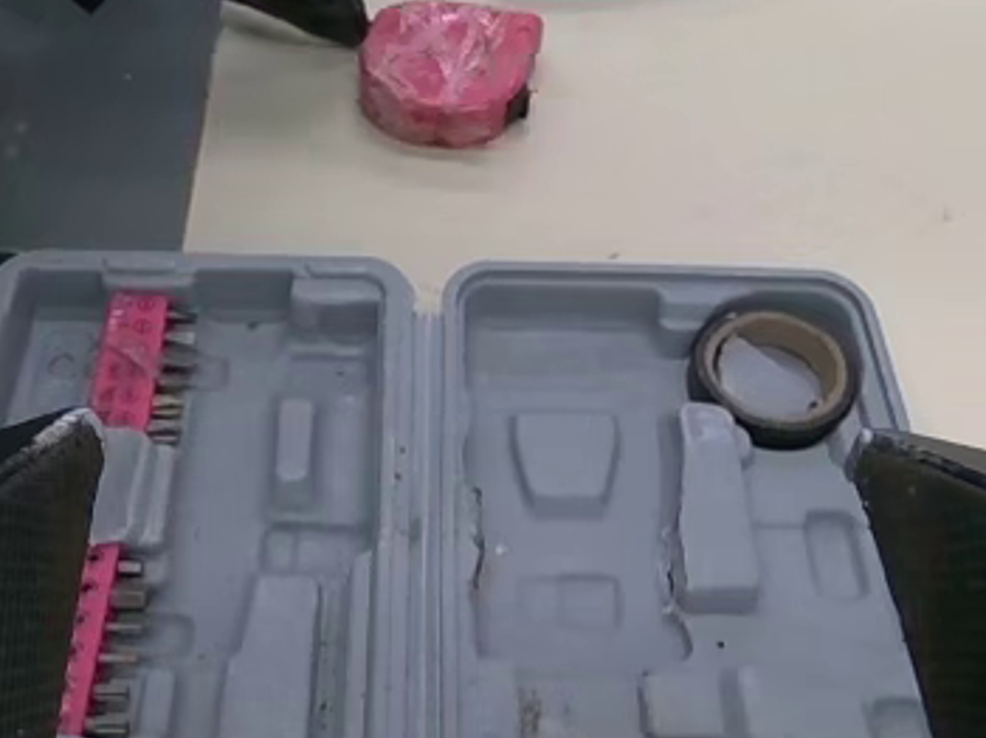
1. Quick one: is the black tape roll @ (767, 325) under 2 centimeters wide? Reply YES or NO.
NO
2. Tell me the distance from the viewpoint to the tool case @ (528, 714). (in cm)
around 25 centimeters
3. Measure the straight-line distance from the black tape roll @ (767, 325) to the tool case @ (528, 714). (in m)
around 0.13 meters
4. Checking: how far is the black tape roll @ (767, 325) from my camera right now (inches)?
around 12 inches
